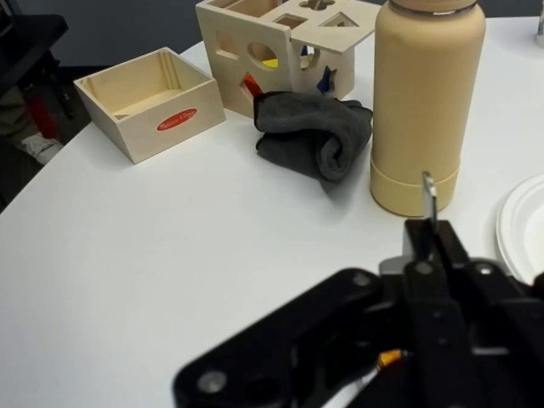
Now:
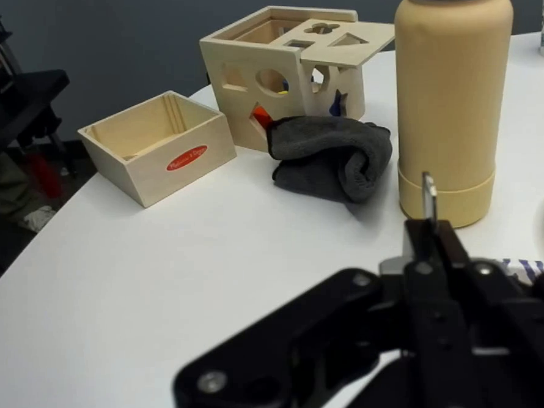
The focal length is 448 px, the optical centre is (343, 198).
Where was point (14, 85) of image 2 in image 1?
[13, 28]
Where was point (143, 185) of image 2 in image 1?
[134, 143]
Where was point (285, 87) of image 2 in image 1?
[275, 60]
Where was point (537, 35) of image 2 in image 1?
[536, 22]
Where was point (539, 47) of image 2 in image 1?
[535, 35]
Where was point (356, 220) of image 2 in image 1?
[328, 198]
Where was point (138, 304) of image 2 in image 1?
[122, 257]
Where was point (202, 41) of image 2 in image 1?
[198, 6]
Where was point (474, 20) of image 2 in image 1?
[445, 37]
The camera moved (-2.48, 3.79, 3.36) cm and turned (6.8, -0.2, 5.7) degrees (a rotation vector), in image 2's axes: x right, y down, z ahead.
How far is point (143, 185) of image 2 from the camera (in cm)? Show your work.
Same point in image 1: (134, 143)
Lens distortion: small
Without the rotation = (134, 143) rotated by (-6.8, 0.2, -5.7) degrees = (135, 217)
Shift in y = 217 − 185 = 32 px
Pixels from centre = 217 − 198 = 19 px
Depth = (focal length × move down − pixels from centre × move ahead) ÷ shift = (448 × 3.79 − 19 × 3.36) ÷ 32 = (1697.92 − 63.84) ÷ 32 = 1634.08 ÷ 32 = 51.1 cm
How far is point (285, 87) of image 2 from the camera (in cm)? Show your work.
Same point in image 1: (275, 60)
Lens distortion: small
Without the rotation = (275, 60) rotated by (-6.8, 0.2, -5.7) degrees = (268, 123)
Shift in y = 123 − 87 = 36 px
Pixels from centre = 123 − 198 = -75 px
Depth = (focal length × move down − pixels from centre × move ahead) ÷ shift = (448 × 3.79 − (-75) × 3.36) ÷ 36 = (1697.92 − (-252)) ÷ 36 = 1949.92 ÷ 36 = 54.2 cm
